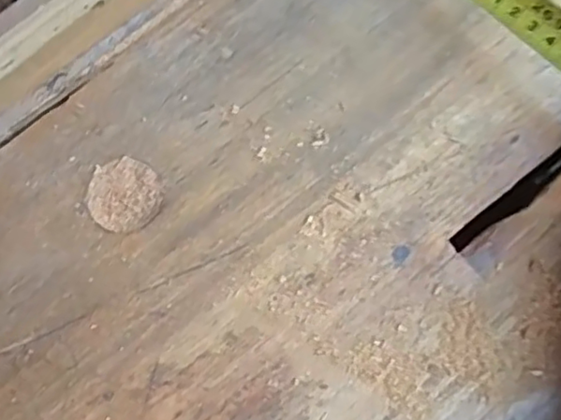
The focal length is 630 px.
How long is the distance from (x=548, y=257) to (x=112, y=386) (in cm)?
19.7

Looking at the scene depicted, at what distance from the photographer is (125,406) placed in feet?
0.87

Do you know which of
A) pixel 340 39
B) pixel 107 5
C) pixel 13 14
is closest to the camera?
pixel 13 14

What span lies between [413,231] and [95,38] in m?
0.17

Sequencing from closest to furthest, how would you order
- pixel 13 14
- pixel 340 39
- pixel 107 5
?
1. pixel 13 14
2. pixel 107 5
3. pixel 340 39

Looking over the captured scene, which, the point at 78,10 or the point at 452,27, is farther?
the point at 452,27

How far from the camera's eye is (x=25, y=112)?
285mm

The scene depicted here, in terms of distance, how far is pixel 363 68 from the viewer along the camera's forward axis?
30.1 centimetres

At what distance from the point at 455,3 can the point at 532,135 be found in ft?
0.24

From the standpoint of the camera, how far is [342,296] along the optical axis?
11.10 inches

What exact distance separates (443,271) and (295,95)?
0.10 meters

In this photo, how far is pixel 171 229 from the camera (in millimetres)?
280

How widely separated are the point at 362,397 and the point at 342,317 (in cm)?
3.3

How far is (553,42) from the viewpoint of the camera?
0.959ft

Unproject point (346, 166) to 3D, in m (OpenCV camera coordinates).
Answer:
(0.029, -0.020, 0.292)

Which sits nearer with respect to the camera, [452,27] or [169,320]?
[169,320]

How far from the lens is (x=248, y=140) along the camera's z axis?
29.0 centimetres

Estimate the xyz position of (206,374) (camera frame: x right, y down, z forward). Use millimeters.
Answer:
(-32, 70, 270)

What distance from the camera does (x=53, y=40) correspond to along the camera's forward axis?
10.43 inches

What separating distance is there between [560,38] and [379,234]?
116 mm

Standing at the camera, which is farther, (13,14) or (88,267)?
(88,267)

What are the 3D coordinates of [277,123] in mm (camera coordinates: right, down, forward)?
(-2, -40, 293)

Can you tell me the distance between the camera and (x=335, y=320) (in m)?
0.28
